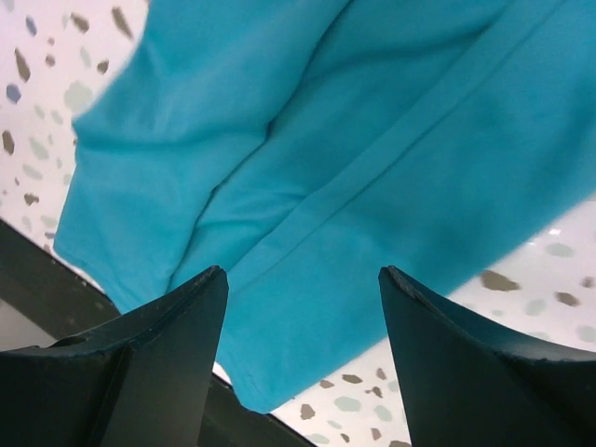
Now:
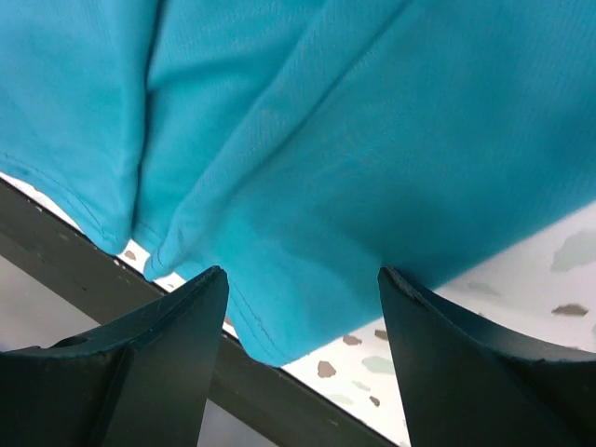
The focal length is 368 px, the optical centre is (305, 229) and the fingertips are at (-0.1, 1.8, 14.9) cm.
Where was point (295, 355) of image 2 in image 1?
[277, 402]
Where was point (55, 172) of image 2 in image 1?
[108, 268]
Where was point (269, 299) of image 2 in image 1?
[259, 360]
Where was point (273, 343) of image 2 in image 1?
[260, 393]
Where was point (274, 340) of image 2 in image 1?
[261, 391]
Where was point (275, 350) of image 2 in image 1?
[261, 399]
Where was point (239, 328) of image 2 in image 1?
[234, 380]
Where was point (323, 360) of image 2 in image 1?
[305, 403]
